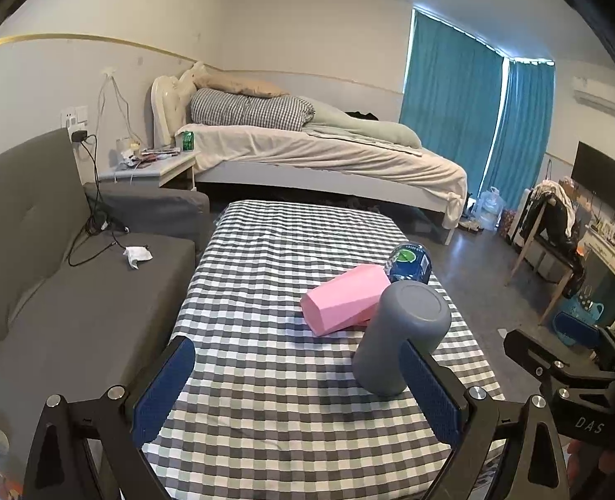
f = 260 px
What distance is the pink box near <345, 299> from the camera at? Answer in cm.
Approximately 26.7 centimeters
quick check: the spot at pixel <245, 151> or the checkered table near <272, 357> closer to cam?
The checkered table near <272, 357>
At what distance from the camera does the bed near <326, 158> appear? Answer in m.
Approximately 1.470 meters
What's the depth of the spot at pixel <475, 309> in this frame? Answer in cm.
Approximately 115.6 centimeters
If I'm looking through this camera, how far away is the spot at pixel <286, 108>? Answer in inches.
Approximately 59.6 inches
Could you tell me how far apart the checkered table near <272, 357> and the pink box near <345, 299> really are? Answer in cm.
Approximately 9.8 centimeters
